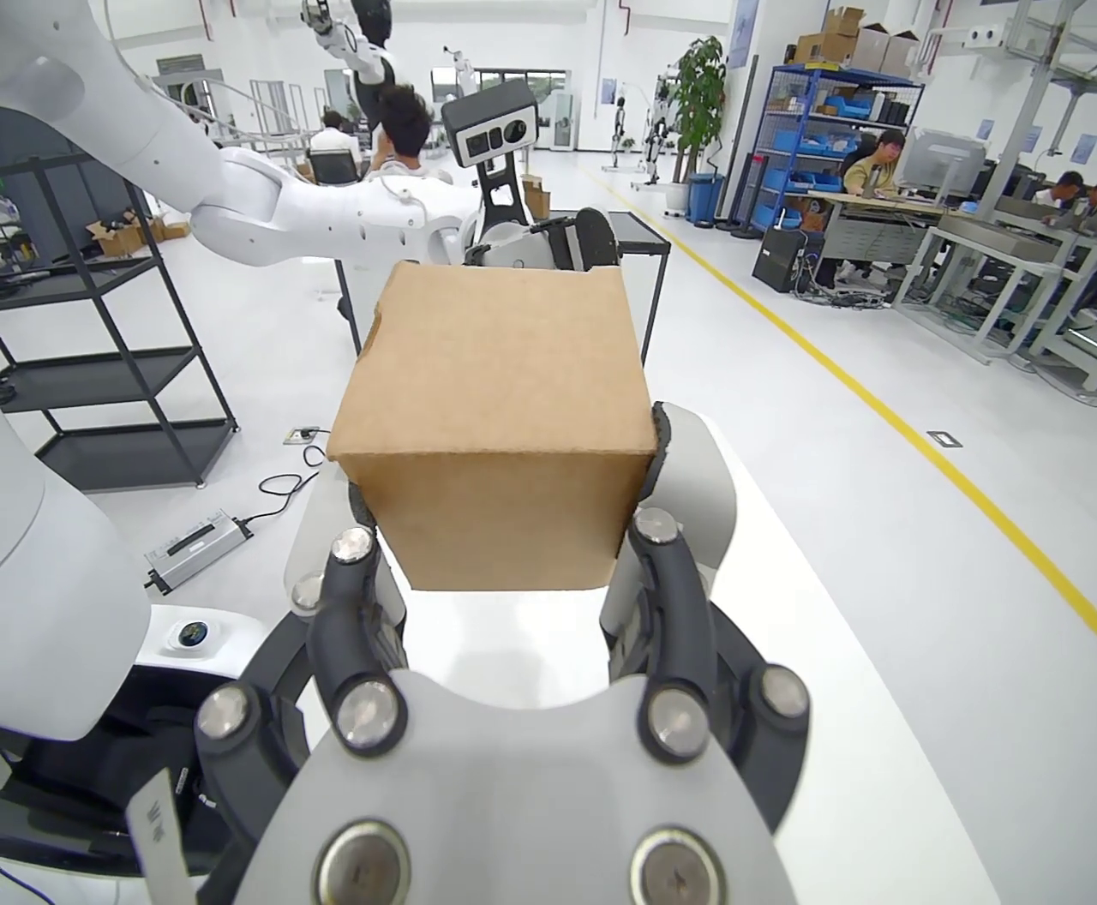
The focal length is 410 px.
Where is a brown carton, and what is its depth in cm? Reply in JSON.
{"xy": [491, 427], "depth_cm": 10.0}
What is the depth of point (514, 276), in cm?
13.8
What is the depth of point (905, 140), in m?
2.591
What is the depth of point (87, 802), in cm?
57.1
